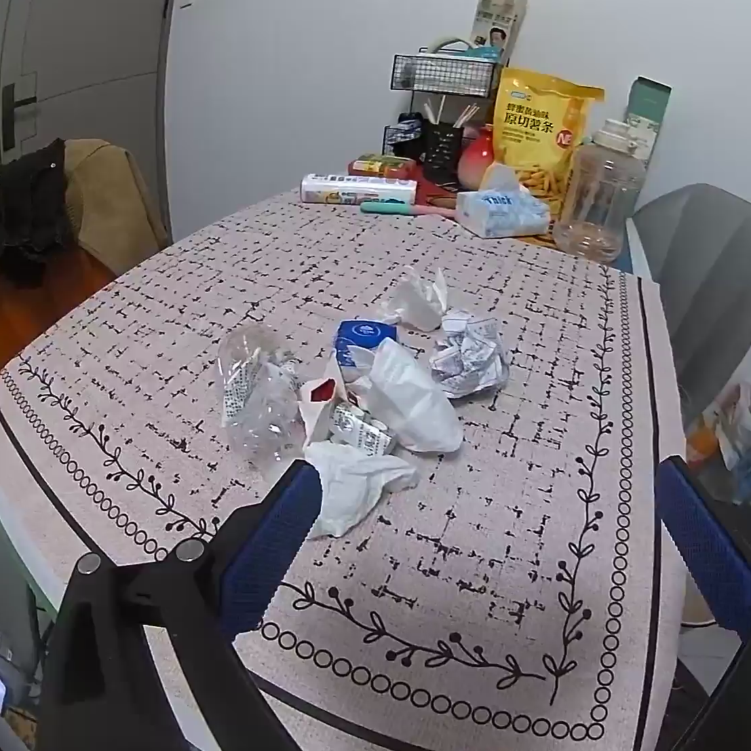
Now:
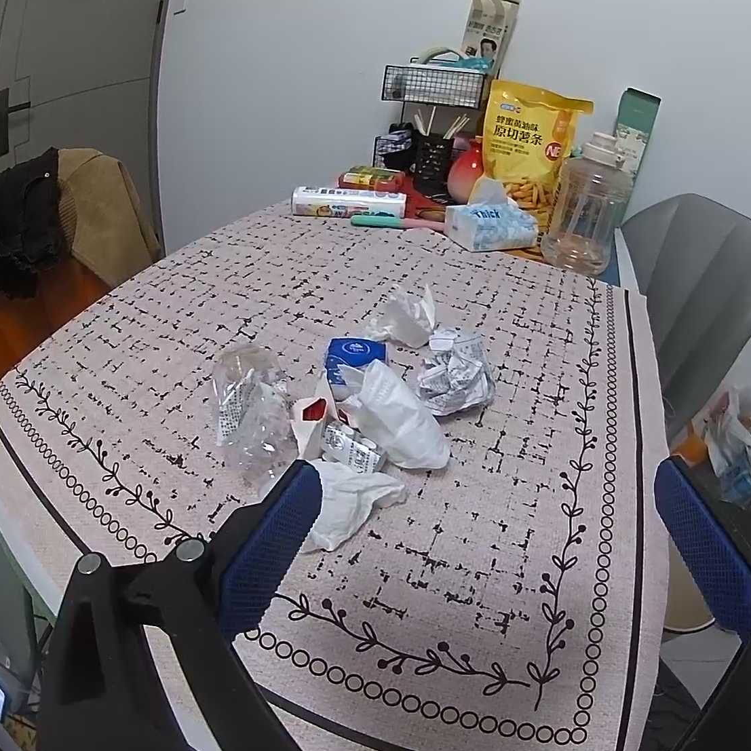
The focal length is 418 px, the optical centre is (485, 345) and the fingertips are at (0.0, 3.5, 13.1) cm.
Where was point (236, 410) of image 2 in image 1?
[241, 389]
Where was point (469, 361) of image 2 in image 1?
[483, 343]
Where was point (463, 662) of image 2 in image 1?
[476, 654]
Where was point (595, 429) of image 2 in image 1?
[610, 414]
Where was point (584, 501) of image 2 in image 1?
[601, 487]
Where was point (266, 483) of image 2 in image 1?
[272, 468]
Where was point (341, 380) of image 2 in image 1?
[351, 362]
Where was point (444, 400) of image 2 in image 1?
[457, 382]
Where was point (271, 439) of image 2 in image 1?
[277, 420]
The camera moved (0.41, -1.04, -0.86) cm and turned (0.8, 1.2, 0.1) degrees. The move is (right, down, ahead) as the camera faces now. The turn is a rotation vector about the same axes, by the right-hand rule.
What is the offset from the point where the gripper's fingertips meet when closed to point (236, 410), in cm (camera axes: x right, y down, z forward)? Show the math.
Match in image 1: (241, 389)
Lens distortion: too large to triangulate
Depth ≈ 22.6 cm
Right of the camera ≈ -15.6 cm
Down from the camera ≈ 4.0 cm
Offset = (right, down, depth) - fingertips = (-15.6, 4.0, 22.6) - (0.0, 3.5, 13.1) = (-15.6, 0.5, 9.5) cm
Between the fingers? no
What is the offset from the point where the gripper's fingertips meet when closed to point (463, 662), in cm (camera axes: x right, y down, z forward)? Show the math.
Match in image 1: (476, 654)
Lens distortion: too large to triangulate
Depth ≈ 18.9 cm
Right of the camera ≈ -1.3 cm
Down from the camera ≈ 18.2 cm
Offset = (right, down, depth) - fingertips = (-1.3, 18.2, 18.9) - (0.0, 3.5, 13.1) = (-1.3, 14.7, 5.8) cm
Between the fingers? no
